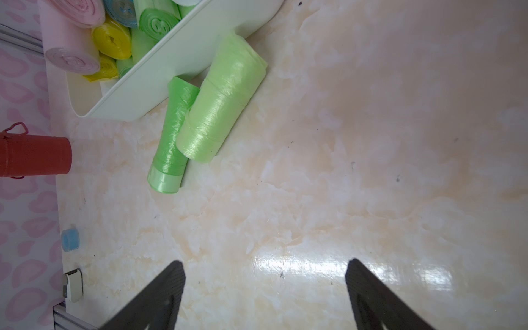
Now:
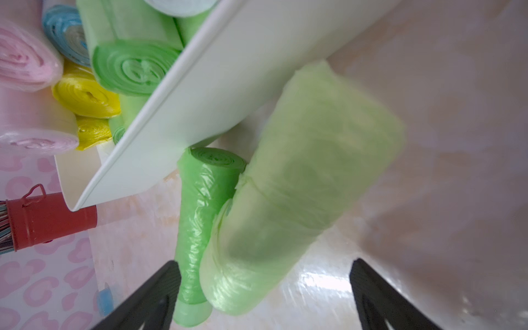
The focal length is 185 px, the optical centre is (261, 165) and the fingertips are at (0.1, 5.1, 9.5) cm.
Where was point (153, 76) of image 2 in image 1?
[163, 30]
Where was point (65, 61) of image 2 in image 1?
[106, 15]
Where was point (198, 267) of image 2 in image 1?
[175, 142]
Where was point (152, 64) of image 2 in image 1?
[165, 23]
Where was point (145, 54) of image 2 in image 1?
[164, 17]
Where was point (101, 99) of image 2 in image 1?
[117, 45]
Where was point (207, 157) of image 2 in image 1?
[186, 80]
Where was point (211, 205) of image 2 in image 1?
[185, 107]
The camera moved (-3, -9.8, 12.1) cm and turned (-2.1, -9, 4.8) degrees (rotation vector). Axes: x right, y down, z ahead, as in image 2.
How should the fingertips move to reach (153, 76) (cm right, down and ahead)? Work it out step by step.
In image 1: (163, 30)
Lens distortion: small, but non-square pixels can throw off triangulation
Depth by eye: about 9.7 cm
Right of the camera: about -5.7 cm
Down from the camera: about -4.4 cm
From the fingertips = (right, down, depth) - fingertips = (-5.7, -4.4, 9.7) - (0.1, 5.1, 9.5) = (-5.8, -9.5, 0.2) cm
Between the fingers? no
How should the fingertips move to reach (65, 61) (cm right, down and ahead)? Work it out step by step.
In image 1: (106, 15)
Lens distortion: small
With the camera's turn undone = (106, 15) rotated by (2.1, 9, -4.8) degrees = (136, 33)
Shift in x = 136 - 65 = 71 px
Pixels from centre = 136 - 261 = -125 px
Depth = (focal length * move right - pixels from centre * move ahead) / shift = (185 * (-3) - (-125) * 12.1) / 71 = (-555 - (-1512.5)) / 71 = 957.5 / 71 = 13.5 cm
Right of the camera: about -14.3 cm
Down from the camera: about -7.1 cm
From the fingertips = (right, down, depth) - fingertips = (-14.3, -7.1, 13.5) - (0.1, 5.1, 9.5) = (-14.4, -12.2, 4.0) cm
Between the fingers? no
